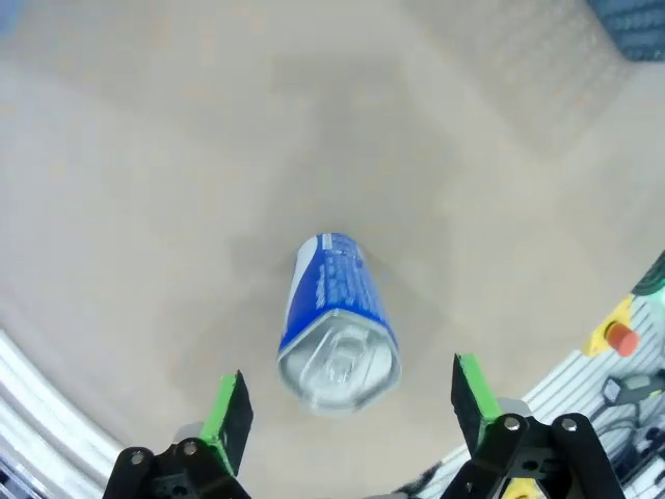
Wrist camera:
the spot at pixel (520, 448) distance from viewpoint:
0.085 meters
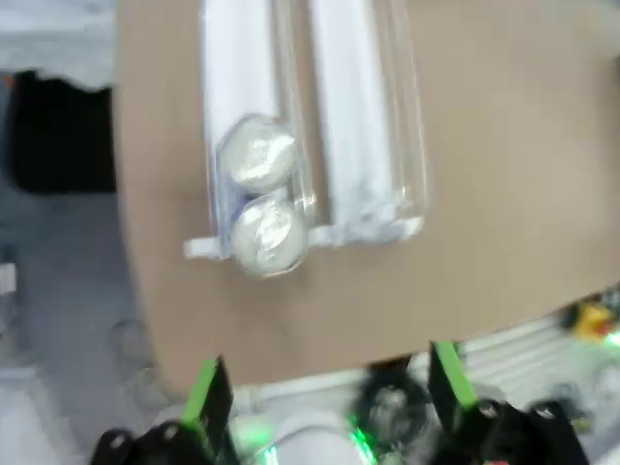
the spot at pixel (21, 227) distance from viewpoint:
1.084 meters
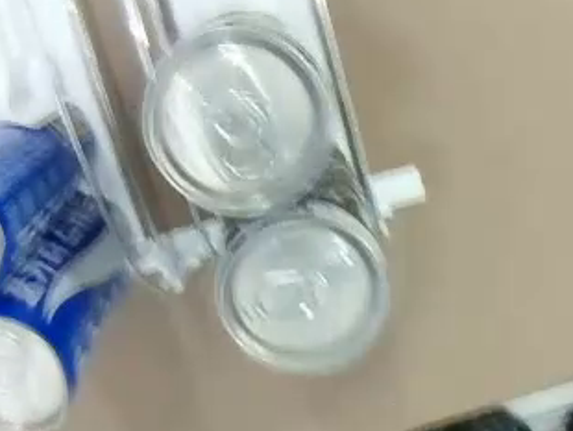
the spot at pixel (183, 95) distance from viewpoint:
0.189 meters
